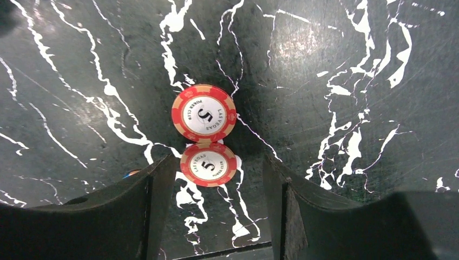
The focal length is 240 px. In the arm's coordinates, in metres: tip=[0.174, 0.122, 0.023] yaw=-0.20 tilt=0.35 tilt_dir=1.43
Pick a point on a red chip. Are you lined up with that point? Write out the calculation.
Red chip: at (209, 164)
Going straight down, the gripper lands at: (218, 149)
Error right in the image ~ -0.007 m
Error up in the image ~ -0.013 m
Image right, in the arm's axes = (cos(yaw), sin(yaw)) = (cos(-0.20), sin(-0.20)) = (0.980, -0.199)
Image up, in the arm's axes = (-sin(yaw), cos(yaw)) = (0.199, 0.980)
Move = error right * image right + error up * image up = -0.007 * (0.980, -0.199) + (-0.013) * (0.199, 0.980) = (-0.009, -0.011) m
New position = tip + move = (0.174, 0.122) + (-0.009, -0.011) = (0.165, 0.111) m
Distance to move = sqrt((-0.009)**2 + (-0.011)**2) = 0.014 m
Lined up (within 0.02 m)? 0.014 < 0.02, so yes
